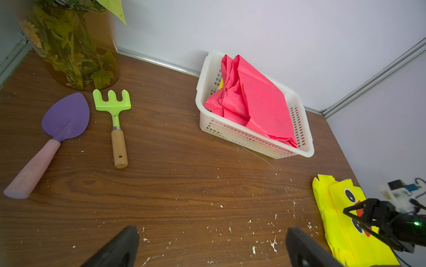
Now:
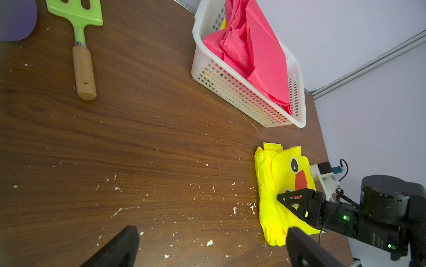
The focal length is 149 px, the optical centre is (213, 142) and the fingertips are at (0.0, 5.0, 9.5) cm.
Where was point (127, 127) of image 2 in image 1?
[151, 183]
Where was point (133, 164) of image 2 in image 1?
[156, 216]
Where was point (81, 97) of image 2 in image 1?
[117, 167]
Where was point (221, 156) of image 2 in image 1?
[234, 195]
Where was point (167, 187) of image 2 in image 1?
[186, 233]
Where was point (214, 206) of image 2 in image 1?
[232, 247]
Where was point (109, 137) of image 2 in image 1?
[138, 195]
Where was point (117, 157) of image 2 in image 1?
[144, 211]
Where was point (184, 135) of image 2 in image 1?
[198, 181]
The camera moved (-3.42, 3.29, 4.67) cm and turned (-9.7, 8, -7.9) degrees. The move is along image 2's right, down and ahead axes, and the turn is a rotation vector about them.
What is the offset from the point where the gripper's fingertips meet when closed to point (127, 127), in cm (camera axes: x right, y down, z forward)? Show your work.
In image 1: (151, 183)
Lens distortion: small, but non-square pixels can throw off triangulation
Estimated depth ≈ 26.4 cm
Right of the camera ≈ -15.1 cm
Down from the camera ≈ -2.5 cm
Offset = (right, down, depth) - fingertips = (-15.1, -2.5, 26.4) - (0.0, 5.0, 9.5) = (-15.1, -7.5, 16.9) cm
Between the fingers? no
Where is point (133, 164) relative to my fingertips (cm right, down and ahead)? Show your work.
In image 1: (156, 216)
Lens distortion: small, but non-square pixels can throw off triangulation
Estimated depth ≈ 25.2 cm
Right of the camera ≈ -13.5 cm
Down from the camera ≈ 3.5 cm
Offset = (right, down, depth) - fingertips = (-13.5, 3.5, 25.2) - (0.0, 5.0, 9.5) = (-13.5, -1.5, 15.7) cm
Between the fingers? no
